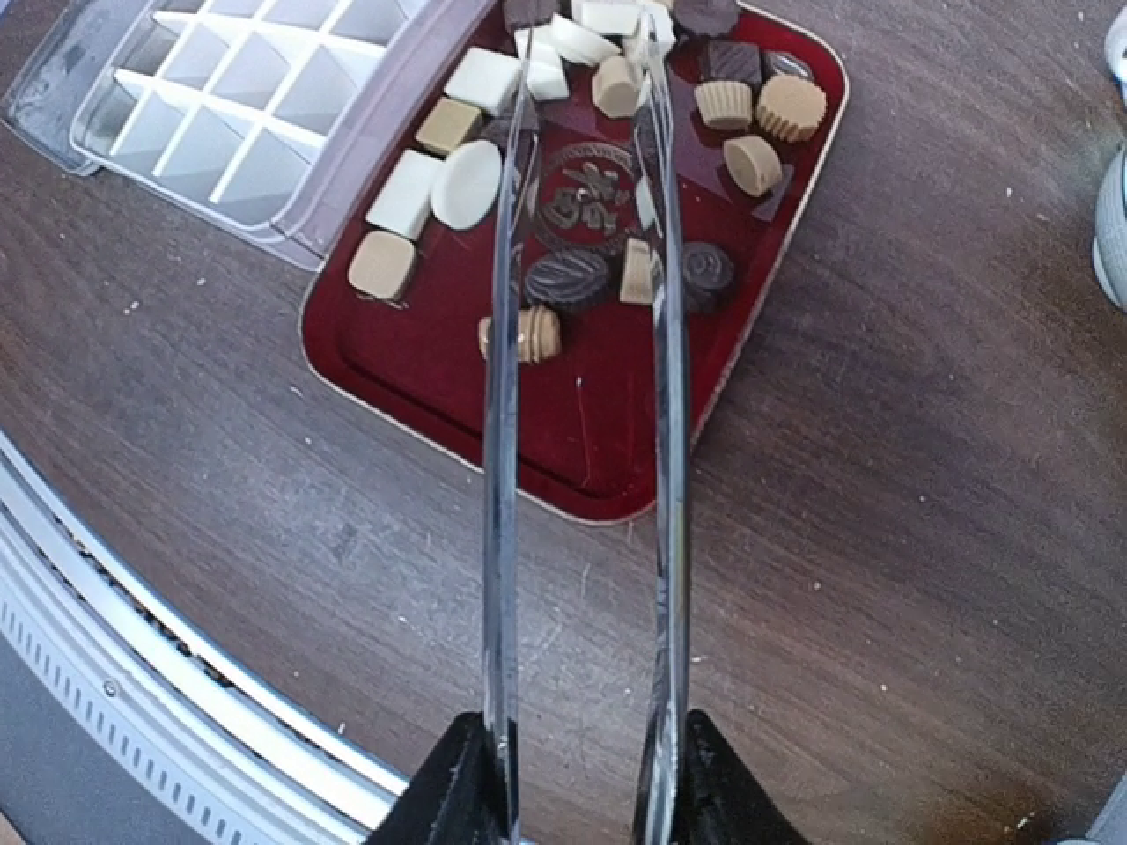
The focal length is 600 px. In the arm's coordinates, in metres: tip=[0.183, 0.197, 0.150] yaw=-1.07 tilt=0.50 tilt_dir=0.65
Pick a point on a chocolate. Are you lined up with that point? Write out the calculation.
Chocolate: pixel (569, 280)
Where the gripper would land: (609, 581)
Error right in the image ≈ -0.012 m
Error up in the image ≈ 0.118 m
Image right, in the arm's axes = (cos(yaw), sin(yaw)) = (cos(-1.07), sin(-1.07)) = (0.480, -0.877)
Image up, in the arm's axes = (-sin(yaw), cos(yaw)) = (0.877, 0.480)
Move = error right × image right + error up × image up = -0.012 × (0.480, -0.877) + 0.118 × (0.877, 0.480) = (0.098, 0.067) m
New position = tip + move = (0.183, 0.197) + (0.098, 0.067) = (0.281, 0.264) m
Distance to move = √(0.098² + 0.067²) = 0.119 m
Lined up (within 0.02 m)? 0.119 ≥ 0.02, so no
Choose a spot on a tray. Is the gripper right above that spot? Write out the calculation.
Tray: pixel (409, 361)
Where the gripper would land: (609, 581)
Error right in the image ≈ -0.081 m
Error up in the image ≈ 0.092 m
Image right, in the arm's axes = (cos(yaw), sin(yaw)) = (cos(-1.07), sin(-1.07)) = (0.480, -0.877)
Image up, in the arm's axes = (-sin(yaw), cos(yaw)) = (0.877, 0.480)
Move = error right × image right + error up × image up = -0.081 × (0.480, -0.877) + 0.092 × (0.877, 0.480) = (0.042, 0.115) m
New position = tip + move = (0.183, 0.197) + (0.042, 0.115) = (0.225, 0.312) m
Distance to move = √(0.042² + 0.115²) = 0.122 m
Lined up (within 0.02 m)? 0.122 ≥ 0.02, so no
